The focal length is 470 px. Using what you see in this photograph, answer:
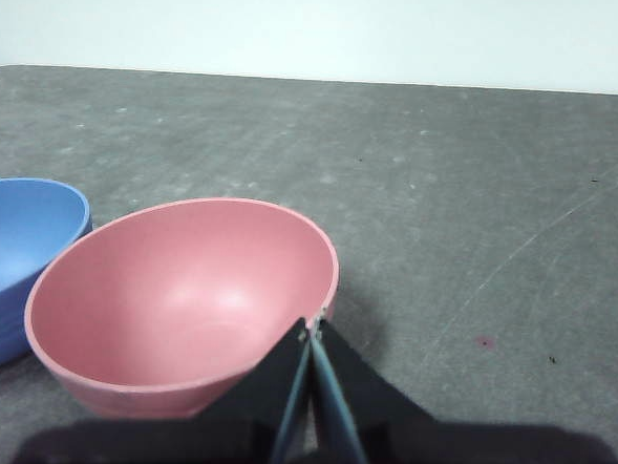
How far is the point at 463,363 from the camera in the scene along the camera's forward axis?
27.4 centimetres

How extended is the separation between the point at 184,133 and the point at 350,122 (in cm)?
21.3

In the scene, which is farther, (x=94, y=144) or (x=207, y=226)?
(x=94, y=144)

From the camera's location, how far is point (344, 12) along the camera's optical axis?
0.727 m

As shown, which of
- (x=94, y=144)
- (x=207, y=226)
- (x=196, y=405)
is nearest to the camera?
(x=196, y=405)

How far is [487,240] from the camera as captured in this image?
14.85 inches

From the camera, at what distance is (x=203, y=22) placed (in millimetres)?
797

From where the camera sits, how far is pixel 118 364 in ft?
0.820

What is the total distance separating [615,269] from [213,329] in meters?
0.287

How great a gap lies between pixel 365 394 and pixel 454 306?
244mm

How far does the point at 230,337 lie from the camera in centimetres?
28.2

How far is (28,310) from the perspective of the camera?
206mm

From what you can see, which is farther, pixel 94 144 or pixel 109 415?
pixel 94 144

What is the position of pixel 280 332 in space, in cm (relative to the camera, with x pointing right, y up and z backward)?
(-1.6, -5.7, -26.8)

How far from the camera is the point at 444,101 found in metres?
0.672

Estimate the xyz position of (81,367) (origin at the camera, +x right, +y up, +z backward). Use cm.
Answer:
(-10.5, -6.3, -22.0)

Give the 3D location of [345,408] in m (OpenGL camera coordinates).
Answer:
(0.006, -0.031, -0.083)

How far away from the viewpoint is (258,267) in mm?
292

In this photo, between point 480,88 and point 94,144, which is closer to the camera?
point 94,144

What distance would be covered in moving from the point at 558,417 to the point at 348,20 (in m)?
0.646

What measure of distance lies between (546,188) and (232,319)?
32.6 cm

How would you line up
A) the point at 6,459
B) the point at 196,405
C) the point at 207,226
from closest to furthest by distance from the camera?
the point at 196,405
the point at 6,459
the point at 207,226

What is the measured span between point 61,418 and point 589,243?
1.248ft
